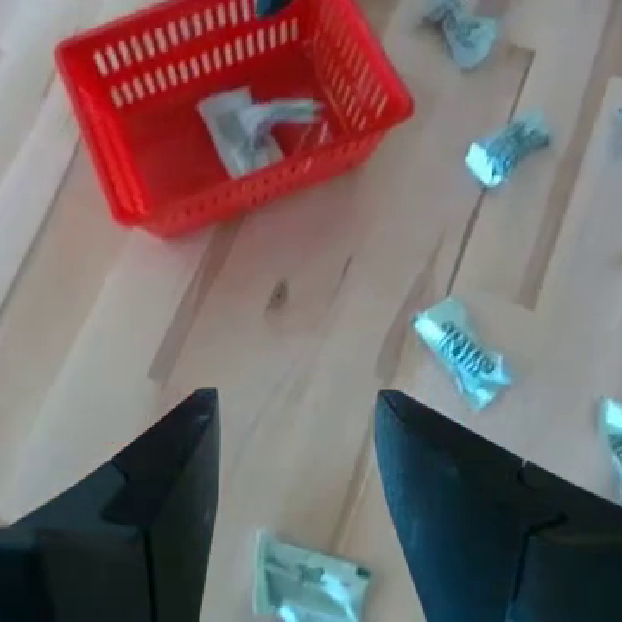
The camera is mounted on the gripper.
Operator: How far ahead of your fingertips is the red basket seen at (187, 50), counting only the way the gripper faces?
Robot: 25.0cm
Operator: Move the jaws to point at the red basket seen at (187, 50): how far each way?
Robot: left: 4.5cm and up: 8.9cm
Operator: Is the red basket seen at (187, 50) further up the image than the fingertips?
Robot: yes
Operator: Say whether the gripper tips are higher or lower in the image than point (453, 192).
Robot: lower
